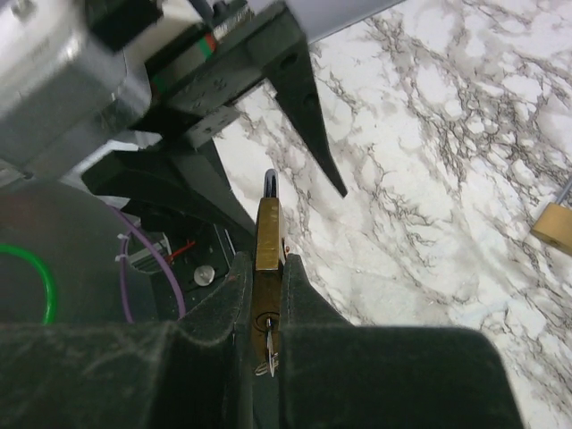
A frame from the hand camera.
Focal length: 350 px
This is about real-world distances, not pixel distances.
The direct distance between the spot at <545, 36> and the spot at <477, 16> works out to eleven centimetres.
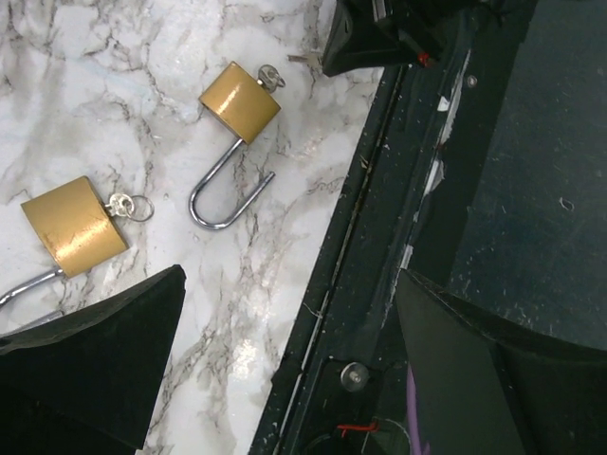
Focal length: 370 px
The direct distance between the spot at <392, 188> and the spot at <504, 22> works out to twenty-three centimetres.
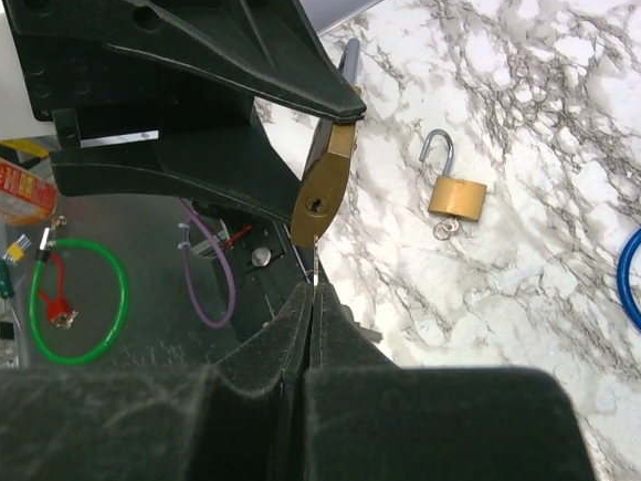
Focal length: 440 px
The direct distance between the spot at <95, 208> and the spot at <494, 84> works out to seventy centimetres.
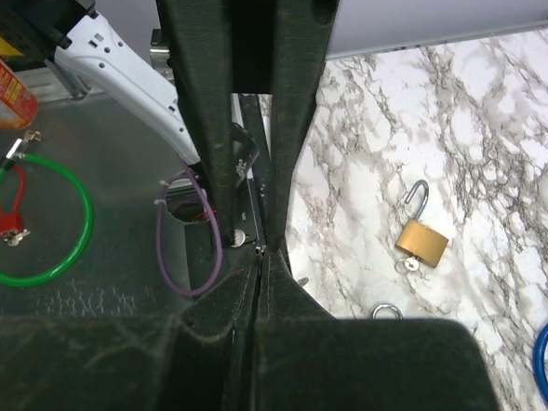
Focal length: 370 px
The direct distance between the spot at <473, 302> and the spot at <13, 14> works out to sixty-five centimetres.
